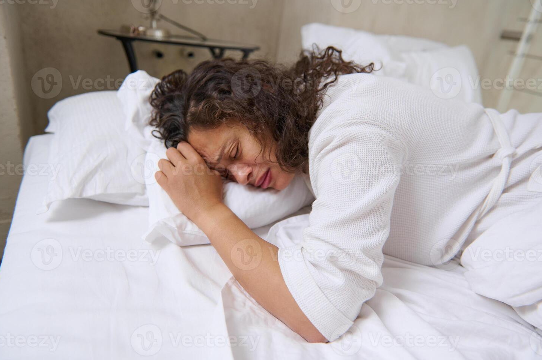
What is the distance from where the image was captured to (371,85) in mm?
745

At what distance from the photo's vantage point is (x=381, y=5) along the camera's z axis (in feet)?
6.10

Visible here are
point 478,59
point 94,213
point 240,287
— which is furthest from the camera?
point 478,59

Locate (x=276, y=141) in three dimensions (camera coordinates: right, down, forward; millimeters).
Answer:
(13, -90, 837)

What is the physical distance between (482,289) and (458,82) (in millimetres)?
1033

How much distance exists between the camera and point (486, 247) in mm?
764

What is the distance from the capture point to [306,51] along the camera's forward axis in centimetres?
121

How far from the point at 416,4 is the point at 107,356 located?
6.57ft

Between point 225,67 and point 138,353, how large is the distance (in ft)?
2.13

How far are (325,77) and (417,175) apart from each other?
1.06ft

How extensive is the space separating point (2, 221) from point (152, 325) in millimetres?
1068

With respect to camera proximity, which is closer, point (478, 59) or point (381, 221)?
point (381, 221)

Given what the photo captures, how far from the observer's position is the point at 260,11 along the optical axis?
210 centimetres

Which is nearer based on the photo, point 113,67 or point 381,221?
point 381,221

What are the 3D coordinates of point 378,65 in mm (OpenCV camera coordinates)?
(404, -433, 1372)

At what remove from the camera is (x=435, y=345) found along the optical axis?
60cm

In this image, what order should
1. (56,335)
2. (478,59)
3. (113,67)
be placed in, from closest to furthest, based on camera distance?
(56,335) < (113,67) < (478,59)

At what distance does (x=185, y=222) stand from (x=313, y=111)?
386mm

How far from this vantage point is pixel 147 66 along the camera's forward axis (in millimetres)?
1899

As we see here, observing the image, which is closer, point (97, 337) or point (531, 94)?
point (97, 337)

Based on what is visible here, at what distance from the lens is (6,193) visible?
1.33 metres

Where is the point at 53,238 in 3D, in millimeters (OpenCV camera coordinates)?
(-485, 131, 814)

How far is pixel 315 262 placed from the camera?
24.8 inches
